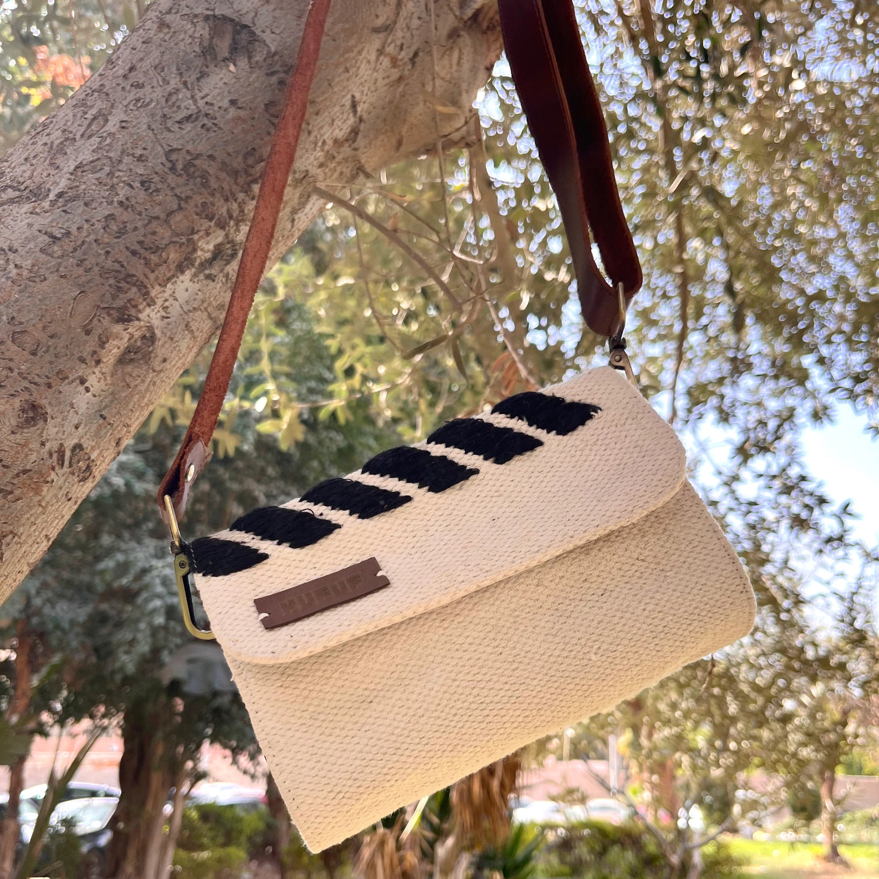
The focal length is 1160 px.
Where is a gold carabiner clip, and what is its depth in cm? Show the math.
Pixel: (184, 576)
Edge pixels: (166, 495), (198, 637)
Size in the image = √((198 − 166)² + (637 − 495)²) = 146 px
Real size ≈ 6.6 cm
Distance from the camera = focal length × real size ÷ size in the image = 1160 × 6.6 ÷ 146 = 52.4 cm
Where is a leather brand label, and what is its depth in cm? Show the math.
Pixel: (320, 594)
Edge pixels: (260, 615), (383, 575)
Size in the image = √((383 − 260)² + (615 − 575)²) = 129 px
Real size ≈ 5.8 cm
Distance from the camera = focal length × real size ÷ size in the image = 1160 × 5.8 ÷ 129 = 52.2 cm
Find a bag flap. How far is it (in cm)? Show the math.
Pixel: (442, 518)
Edge pixels: (210, 613), (667, 426)
Size in the image = √((667 − 210)² + (613 − 426)²) = 494 px
Real size ≈ 23.2 cm
Distance from the camera = focal length × real size ÷ size in the image = 1160 × 23.2 ÷ 494 = 54.5 cm
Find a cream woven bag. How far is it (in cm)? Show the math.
Pixel: (469, 596)
Edge pixels: (249, 706), (693, 490)
Size in the image = √((693 − 249)² + (706 − 490)²) = 494 px
Real size ≈ 22.4 cm
Distance from the camera = focal length × real size ÷ size in the image = 1160 × 22.4 ÷ 494 = 52.6 cm
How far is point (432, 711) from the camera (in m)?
0.51
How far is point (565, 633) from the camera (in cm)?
52.0
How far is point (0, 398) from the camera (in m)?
0.50
